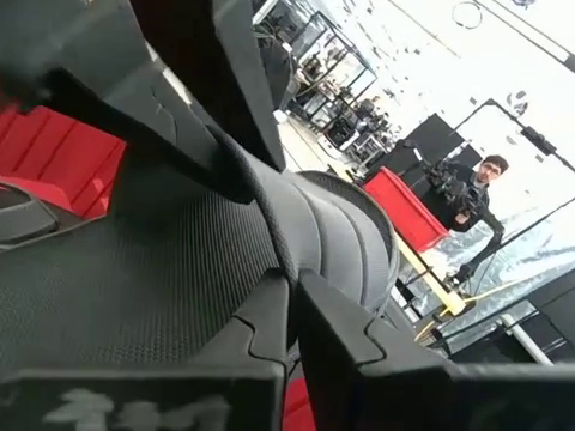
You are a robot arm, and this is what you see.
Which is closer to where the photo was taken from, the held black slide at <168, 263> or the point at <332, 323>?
The point at <332, 323>

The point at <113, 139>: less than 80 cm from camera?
Yes

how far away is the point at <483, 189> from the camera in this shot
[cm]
284.9 cm

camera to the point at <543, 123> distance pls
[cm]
285.8 cm

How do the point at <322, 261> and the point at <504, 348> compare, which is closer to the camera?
The point at <322, 261>

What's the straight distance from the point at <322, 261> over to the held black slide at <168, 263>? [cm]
6.0 cm

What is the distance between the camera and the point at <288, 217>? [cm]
10.9 cm

